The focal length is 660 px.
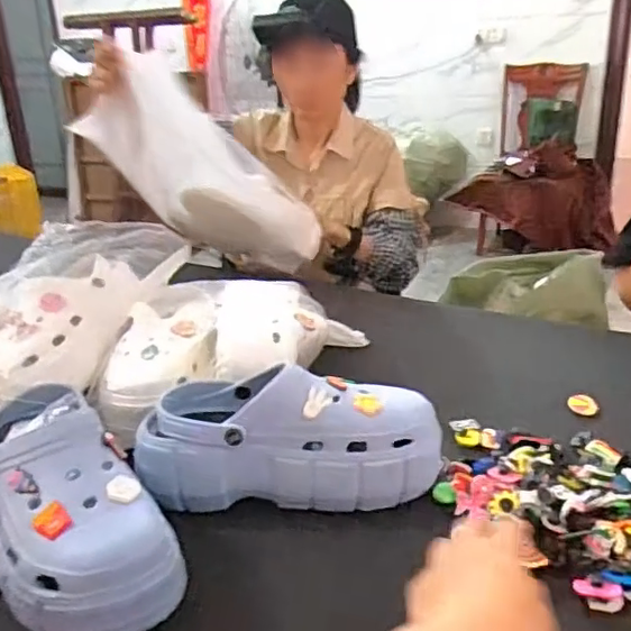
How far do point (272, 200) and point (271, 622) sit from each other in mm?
661

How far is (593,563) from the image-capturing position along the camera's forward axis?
48.7cm

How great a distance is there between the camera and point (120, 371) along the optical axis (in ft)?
2.228

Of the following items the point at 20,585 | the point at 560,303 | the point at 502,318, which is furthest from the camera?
the point at 560,303

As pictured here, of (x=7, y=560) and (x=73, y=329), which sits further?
(x=73, y=329)

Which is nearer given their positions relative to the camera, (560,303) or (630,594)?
(630,594)

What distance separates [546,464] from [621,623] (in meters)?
0.159

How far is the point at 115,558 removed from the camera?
0.431 meters

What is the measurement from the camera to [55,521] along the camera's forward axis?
17.68 inches

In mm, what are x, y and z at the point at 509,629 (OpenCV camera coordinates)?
(101, 164, 346)

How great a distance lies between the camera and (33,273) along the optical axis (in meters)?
0.758

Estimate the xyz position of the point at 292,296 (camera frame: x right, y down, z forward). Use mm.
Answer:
(-27, -22, 791)

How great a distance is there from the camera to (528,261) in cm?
166.7

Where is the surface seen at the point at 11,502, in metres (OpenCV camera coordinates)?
(-0.216, 0.133, 0.471)

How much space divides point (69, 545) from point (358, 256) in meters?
0.892

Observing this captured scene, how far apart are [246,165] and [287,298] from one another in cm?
32.8

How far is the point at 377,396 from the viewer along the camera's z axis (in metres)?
0.563

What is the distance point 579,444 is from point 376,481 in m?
0.220

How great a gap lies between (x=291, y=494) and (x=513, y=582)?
0.228 meters

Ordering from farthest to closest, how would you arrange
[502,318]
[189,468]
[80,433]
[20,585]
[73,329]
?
1. [502,318]
2. [73,329]
3. [189,468]
4. [80,433]
5. [20,585]

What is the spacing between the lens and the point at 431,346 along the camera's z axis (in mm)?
880

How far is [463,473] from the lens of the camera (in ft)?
1.913

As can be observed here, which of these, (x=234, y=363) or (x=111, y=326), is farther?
(x=111, y=326)
